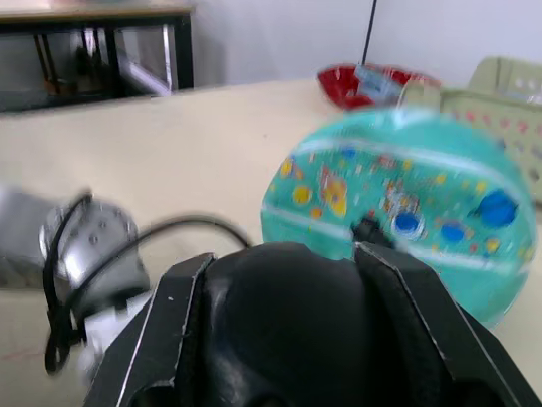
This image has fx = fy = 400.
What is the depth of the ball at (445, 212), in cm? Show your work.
Physical size ≈ 15.9 cm
Opposite edges: (290, 152), (535, 247)
Size in the image = √((535 - 290)² + (247 - 152)²) = 263 px
Distance from the camera = focal length · physical size / size in the image = 400 · 15.9 / 263 = 24.2 cm
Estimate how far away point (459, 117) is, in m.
0.46
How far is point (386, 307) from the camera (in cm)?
7.5
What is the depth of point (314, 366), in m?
0.07
